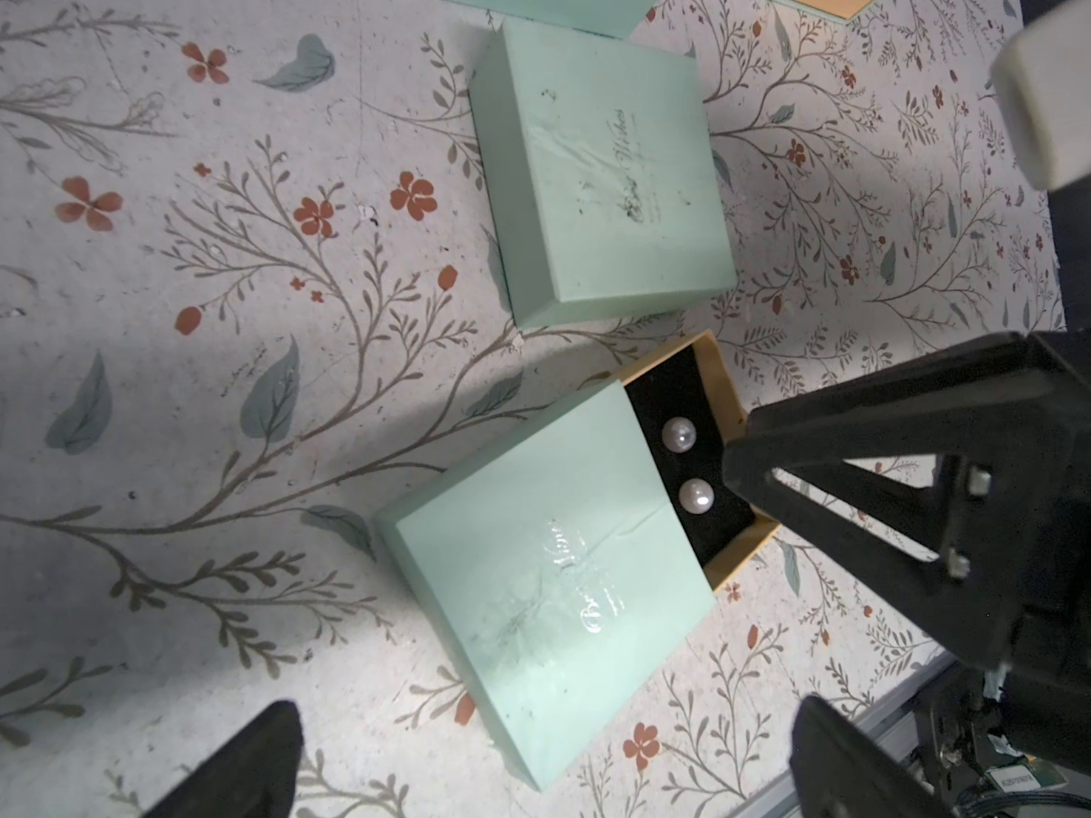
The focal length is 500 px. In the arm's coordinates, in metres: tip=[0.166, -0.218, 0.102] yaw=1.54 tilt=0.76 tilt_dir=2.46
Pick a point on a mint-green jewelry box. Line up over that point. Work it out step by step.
Mint-green jewelry box: at (540, 549)
Spot straight below the gripper: (427, 636)
Offset right in the image ≈ 0.030 m
Offset up in the image ≈ 0.025 m
Image right, in the arm's axes = (cos(yaw), sin(yaw)) = (cos(1.54), sin(1.54)) = (0.031, 1.000)
Image up, in the arm's axes = (-sin(yaw), cos(yaw)) = (-1.000, 0.031)
Move = offset right × image right + offset up × image up = 0.030 × (0.031, 1.000) + 0.025 × (-1.000, 0.031) = (-0.024, 0.031) m
New position = tip + move = (0.166, -0.218) + (-0.024, 0.031) = (0.142, -0.187) m
Distance to move = √((-0.024)² + 0.031²) = 0.039 m
Already lined up (within 0.02 m)? 0.039 ≥ 0.02, so no
